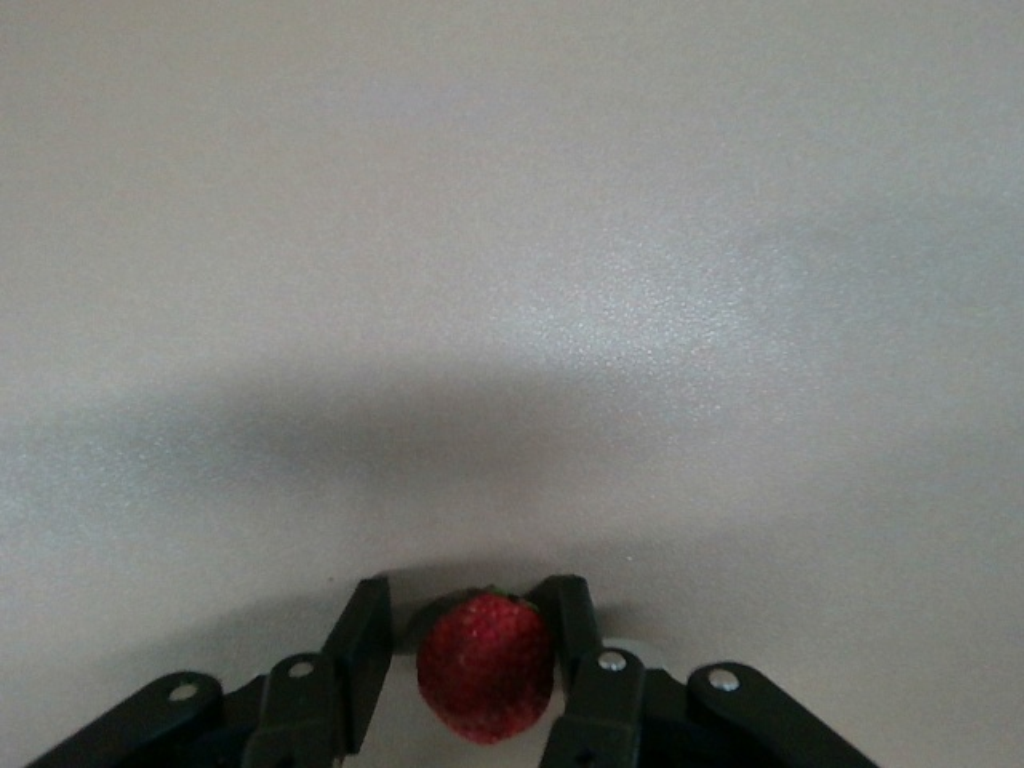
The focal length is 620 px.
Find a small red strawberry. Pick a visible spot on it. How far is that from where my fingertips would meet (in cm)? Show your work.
Where the fingertips would meet: at (475, 611), depth ≈ 16.4 cm
Small red strawberry: at (485, 660), depth ≈ 13.5 cm
Ahead = object depth - fingertip depth = 13.5 - 16.4 = -2.9 cm
Right of the fingertips ≈ 0.4 cm
Down from the fingertips ≈ 0.0 cm
Total distance = √(ahead² + right² + down²) = √((-2.9)² + 0.4² + 0.0²) = 2.9 cm
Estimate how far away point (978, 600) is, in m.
0.15
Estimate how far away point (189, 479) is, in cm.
15.1
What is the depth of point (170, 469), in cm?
15.1
